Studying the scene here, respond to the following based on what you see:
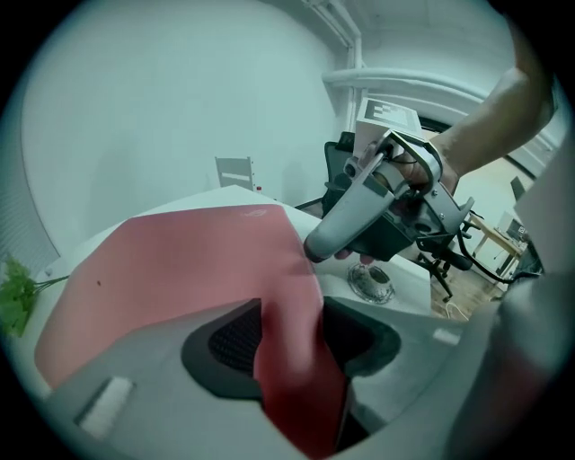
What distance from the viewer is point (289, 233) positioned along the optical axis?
0.181 m

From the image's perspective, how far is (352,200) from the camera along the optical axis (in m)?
0.093

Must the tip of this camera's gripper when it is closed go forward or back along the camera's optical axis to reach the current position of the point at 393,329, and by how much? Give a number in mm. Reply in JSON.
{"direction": "back", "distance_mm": 70}

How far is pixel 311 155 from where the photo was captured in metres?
1.707

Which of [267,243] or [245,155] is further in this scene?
[245,155]

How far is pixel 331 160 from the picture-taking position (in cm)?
107.8

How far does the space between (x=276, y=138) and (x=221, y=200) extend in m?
1.239

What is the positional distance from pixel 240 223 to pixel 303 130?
1720mm

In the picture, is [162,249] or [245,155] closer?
[162,249]

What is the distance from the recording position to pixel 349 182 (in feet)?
3.790

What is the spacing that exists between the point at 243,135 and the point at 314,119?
3.325 feet

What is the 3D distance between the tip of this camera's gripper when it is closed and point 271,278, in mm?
30

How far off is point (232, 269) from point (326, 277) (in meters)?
0.110

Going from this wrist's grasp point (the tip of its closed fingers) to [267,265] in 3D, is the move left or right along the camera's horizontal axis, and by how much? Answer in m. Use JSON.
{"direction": "left", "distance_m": 0.030}

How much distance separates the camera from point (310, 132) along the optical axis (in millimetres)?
1495

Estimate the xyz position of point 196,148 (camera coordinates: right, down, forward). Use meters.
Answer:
(-0.682, -0.609, 0.800)

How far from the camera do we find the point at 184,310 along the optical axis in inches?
3.94

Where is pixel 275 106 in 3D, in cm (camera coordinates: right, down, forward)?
(-13.0, -120.5, 103.9)

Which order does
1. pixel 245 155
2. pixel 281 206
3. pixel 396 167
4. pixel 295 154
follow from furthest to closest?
pixel 295 154, pixel 245 155, pixel 281 206, pixel 396 167

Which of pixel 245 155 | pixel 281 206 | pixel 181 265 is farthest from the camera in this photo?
pixel 245 155

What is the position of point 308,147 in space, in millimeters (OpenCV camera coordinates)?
(256, -1084, 1599)

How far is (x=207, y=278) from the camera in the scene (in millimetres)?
125

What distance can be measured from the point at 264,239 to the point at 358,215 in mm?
112

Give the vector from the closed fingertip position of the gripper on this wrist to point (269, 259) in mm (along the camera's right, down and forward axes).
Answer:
(-29, -23, 34)

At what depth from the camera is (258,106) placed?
37.03 inches

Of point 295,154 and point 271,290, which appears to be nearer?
point 271,290

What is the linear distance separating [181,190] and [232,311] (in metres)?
1.165
